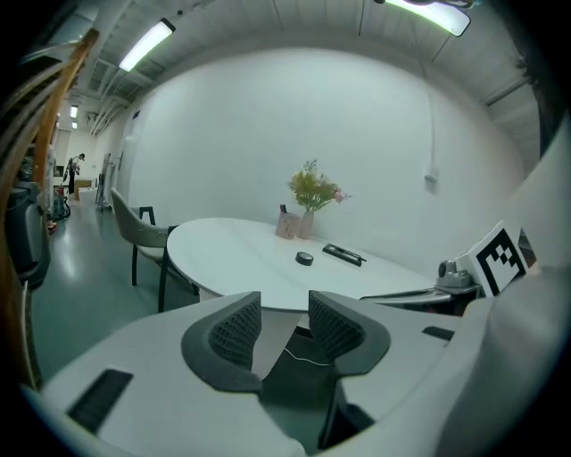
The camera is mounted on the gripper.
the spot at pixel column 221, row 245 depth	33.5 cm
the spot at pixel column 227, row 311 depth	7.1 cm
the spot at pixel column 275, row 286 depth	24.1 cm
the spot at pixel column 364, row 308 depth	6.6 cm
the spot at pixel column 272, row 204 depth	79.7 cm
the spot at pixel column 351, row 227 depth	71.6 cm
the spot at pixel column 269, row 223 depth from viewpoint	80.9 cm
